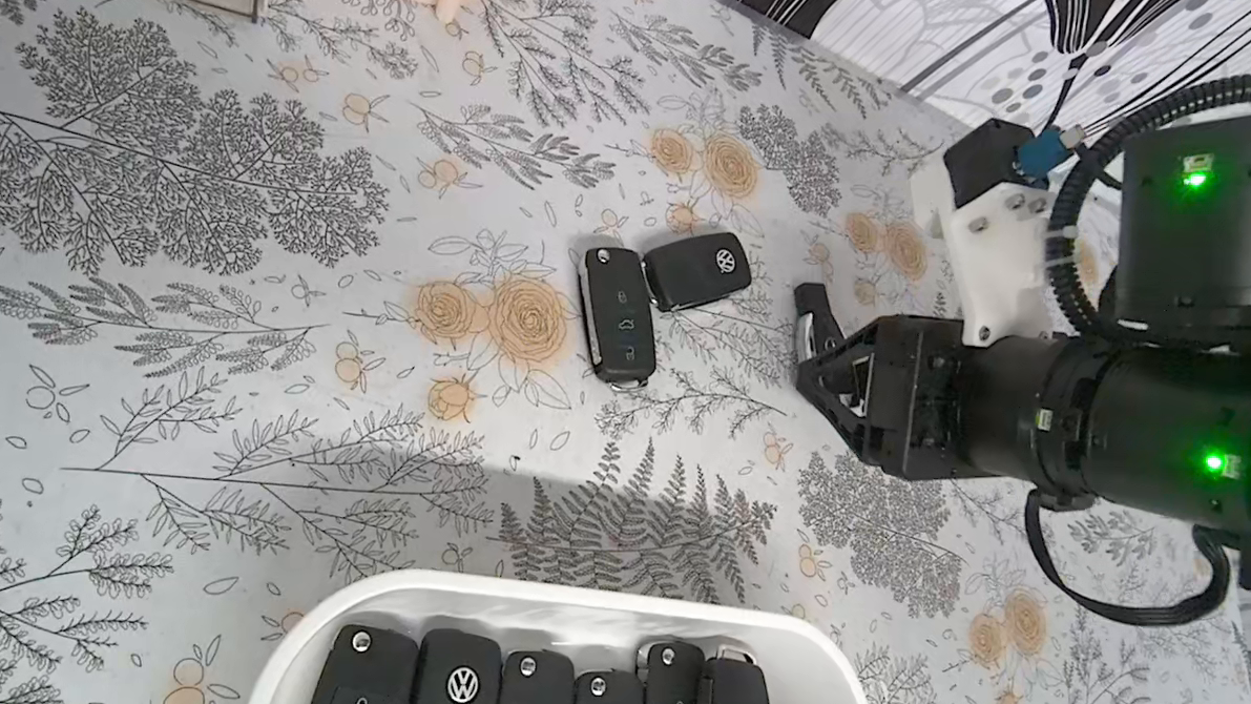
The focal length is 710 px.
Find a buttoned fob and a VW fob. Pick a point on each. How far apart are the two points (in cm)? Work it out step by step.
Buttoned fob: at (620, 310), depth ≈ 35.1 cm
VW fob: at (693, 273), depth ≈ 37.7 cm
Offset across the image ≈ 4.7 cm
Depth offset = 37.7 − 35.1 = 2.6 cm
Straight-line distance = √(offset across the image² + depth offset²) = √(4.7² + 2.6²) = 5.4 cm
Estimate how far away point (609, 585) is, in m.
0.335
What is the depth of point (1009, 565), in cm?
46.0
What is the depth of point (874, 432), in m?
0.335
